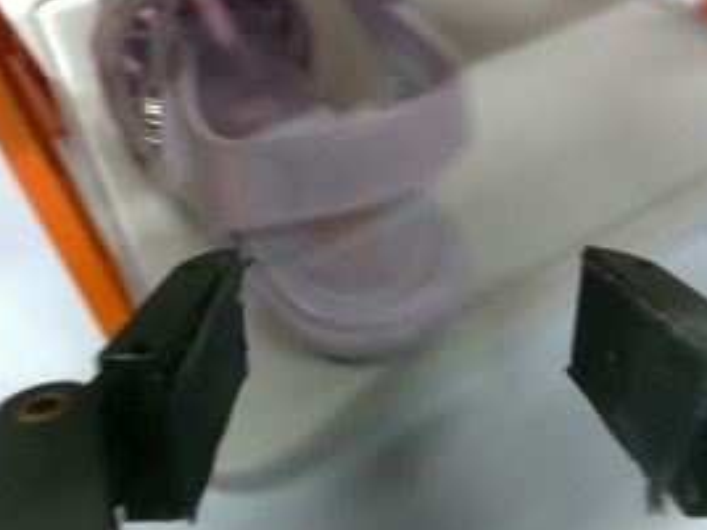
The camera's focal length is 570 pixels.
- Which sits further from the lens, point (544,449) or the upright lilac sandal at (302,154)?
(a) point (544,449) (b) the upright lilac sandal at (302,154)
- (a) point (544,449)
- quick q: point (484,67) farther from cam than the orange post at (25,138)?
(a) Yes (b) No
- (a) Yes
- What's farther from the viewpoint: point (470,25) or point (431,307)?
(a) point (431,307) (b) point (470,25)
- (b) point (470,25)
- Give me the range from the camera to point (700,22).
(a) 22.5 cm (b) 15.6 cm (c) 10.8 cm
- (a) 22.5 cm
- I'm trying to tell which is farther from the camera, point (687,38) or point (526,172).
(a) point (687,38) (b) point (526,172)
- (a) point (687,38)
